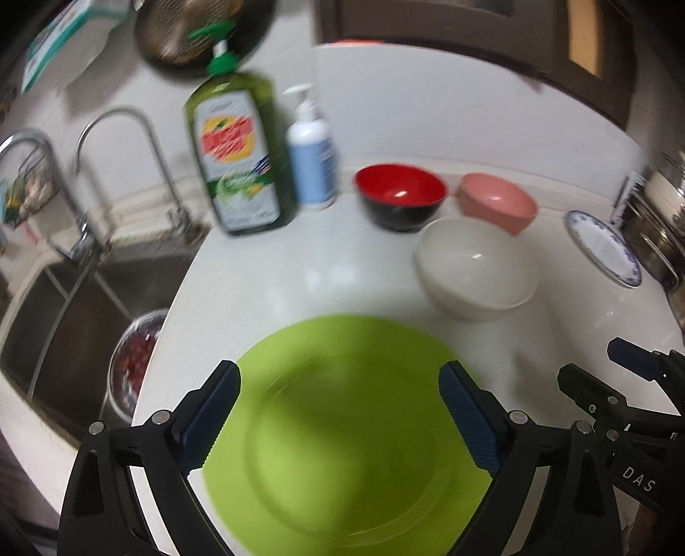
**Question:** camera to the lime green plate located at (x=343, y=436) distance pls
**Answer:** I'd say 18 centimetres.

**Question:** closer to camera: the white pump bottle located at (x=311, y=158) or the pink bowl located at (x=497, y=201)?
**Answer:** the white pump bottle

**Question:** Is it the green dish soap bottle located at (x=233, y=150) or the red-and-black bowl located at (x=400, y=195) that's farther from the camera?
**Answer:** The more distant is the red-and-black bowl.

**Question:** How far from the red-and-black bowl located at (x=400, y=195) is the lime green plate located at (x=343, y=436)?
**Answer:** It's about 31 centimetres.

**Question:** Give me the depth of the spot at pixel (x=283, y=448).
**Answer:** I'd estimate 17 centimetres.

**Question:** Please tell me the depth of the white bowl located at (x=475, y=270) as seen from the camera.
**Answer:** The camera is 28 centimetres from the white bowl located at (x=475, y=270).

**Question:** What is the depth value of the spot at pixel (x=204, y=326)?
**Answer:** I'd say 25 centimetres.

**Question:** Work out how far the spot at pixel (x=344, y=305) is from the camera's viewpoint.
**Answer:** The camera is 26 centimetres from the spot at pixel (x=344, y=305).

